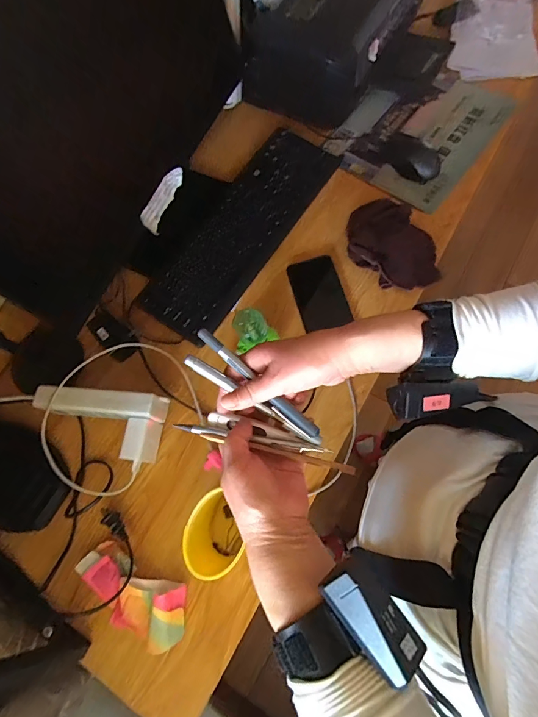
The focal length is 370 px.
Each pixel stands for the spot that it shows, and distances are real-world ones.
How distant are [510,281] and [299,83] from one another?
4.871ft

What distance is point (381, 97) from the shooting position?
71.5 centimetres

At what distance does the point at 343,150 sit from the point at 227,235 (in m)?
0.286

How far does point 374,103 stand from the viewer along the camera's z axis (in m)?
0.721

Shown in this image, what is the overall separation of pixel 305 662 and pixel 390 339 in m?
0.227

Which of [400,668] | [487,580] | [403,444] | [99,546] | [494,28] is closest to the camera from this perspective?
[400,668]

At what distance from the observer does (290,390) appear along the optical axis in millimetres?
310

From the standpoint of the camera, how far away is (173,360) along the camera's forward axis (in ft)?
1.840

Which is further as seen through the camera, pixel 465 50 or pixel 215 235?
pixel 465 50

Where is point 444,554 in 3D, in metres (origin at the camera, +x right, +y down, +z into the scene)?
(0.142, 0.159, 0.303)

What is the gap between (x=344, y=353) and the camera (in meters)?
0.293

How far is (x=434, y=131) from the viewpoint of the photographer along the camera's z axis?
69.5 centimetres

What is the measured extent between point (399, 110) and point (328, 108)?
0.444 feet

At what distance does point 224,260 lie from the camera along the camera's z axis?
2.032 ft

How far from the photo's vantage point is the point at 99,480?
526 millimetres

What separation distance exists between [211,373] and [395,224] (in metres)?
0.425

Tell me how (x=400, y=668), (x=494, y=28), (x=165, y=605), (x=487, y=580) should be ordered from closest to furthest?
(x=400, y=668) < (x=487, y=580) < (x=165, y=605) < (x=494, y=28)

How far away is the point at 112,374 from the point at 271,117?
0.567 m

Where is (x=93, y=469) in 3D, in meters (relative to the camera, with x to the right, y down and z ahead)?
(-0.252, 0.159, 0.537)

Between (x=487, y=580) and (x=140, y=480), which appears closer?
(x=487, y=580)

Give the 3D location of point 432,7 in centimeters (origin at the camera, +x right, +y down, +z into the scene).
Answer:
(36.2, -77.6, 82.6)

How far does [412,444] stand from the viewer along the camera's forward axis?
0.386 metres
